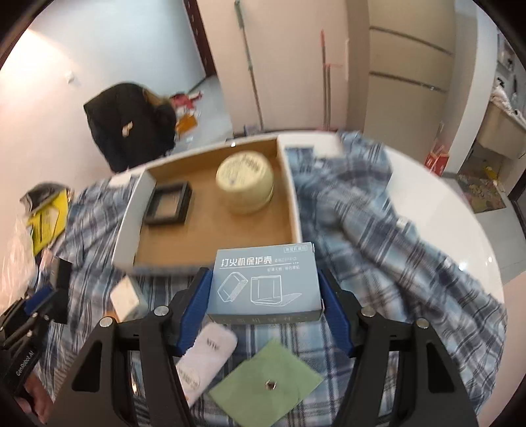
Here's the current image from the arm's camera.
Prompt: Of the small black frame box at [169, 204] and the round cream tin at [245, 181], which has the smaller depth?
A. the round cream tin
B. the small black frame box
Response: A.

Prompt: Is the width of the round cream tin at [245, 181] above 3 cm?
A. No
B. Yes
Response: B.

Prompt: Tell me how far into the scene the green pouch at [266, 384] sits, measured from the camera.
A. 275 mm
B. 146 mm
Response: B.

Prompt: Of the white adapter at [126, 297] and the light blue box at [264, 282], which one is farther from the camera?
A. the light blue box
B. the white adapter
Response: B.

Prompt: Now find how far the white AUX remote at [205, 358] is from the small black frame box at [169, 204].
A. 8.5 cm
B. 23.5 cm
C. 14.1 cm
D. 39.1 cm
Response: B.

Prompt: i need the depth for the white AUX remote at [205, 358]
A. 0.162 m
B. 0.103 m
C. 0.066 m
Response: A.

